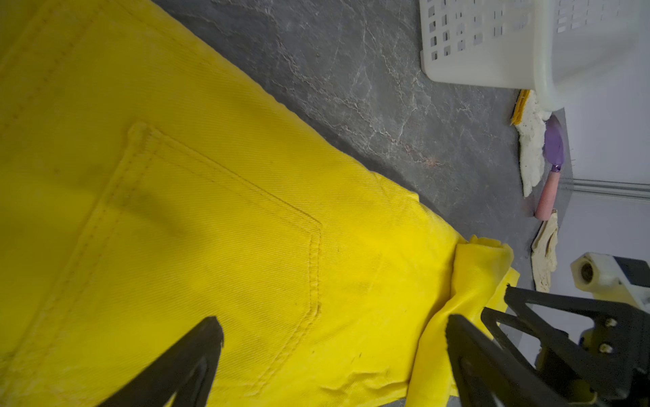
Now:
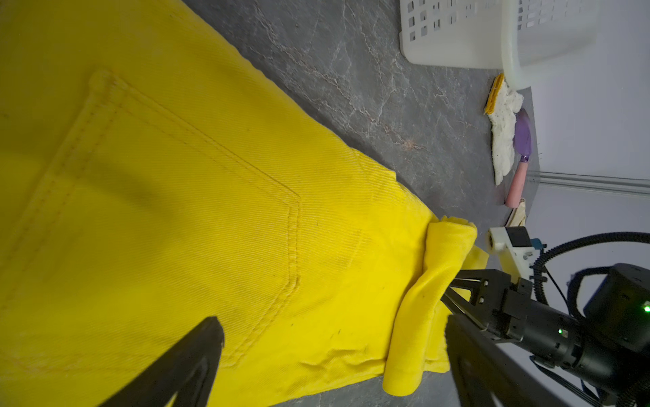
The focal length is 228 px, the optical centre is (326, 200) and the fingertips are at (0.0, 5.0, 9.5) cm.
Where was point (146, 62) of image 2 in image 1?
[177, 108]
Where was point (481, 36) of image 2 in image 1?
[511, 57]
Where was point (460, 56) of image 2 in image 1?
[487, 76]
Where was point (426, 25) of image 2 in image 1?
[449, 45]
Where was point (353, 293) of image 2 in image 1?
[374, 318]
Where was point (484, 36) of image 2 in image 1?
[514, 58]
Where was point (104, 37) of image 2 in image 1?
[140, 89]
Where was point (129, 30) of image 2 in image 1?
[162, 80]
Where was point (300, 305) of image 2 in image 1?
[321, 332]
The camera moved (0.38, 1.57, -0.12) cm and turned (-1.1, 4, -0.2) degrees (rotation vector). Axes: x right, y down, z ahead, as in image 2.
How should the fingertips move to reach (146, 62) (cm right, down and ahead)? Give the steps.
Match in image 1: (177, 108)
Lens distortion: small
Without the rotation = (177, 108) rotated by (1.1, -4, 0.2) degrees = (152, 97)
Parallax in y = 97 - 62 = 35 px
Pixels from centre = 97 - 200 = -103 px
Depth = (focal length * move down - pixels from centre * move ahead) / parallax = (228 * 1.57 - (-103) * (-0.12)) / 35 = (357.96 - 12.36) / 35 = 345.6 / 35 = 9.9 cm
Right of the camera ≈ -7.9 cm
Down from the camera ≈ -5.6 cm
Offset = (right, down, depth) - fingertips = (-7.9, -5.6, 9.9) - (0.0, 5.0, 9.5) = (-7.9, -10.6, 0.4) cm
Between the fingers? no
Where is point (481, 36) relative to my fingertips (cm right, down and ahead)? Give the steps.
Match in image 1: (511, 57)
Lens distortion: small
Without the rotation = (511, 57) rotated by (1.1, -4, 0.2) degrees = (488, 59)
Parallax in y = 59 - 36 = 23 px
Pixels from centre = 59 - 200 = -141 px
Depth = (focal length * move down - pixels from centre * move ahead) / parallax = (228 * 1.57 - (-141) * (-0.12)) / 23 = (357.96 - 16.92) / 23 = 341.04 / 23 = 14.8 cm
Right of the camera ≈ 10.1 cm
Down from the camera ≈ -10.0 cm
Offset = (right, down, depth) - fingertips = (10.1, -10.0, 14.8) - (0.0, 5.0, 9.5) = (10.1, -15.0, 5.3) cm
Between the fingers? no
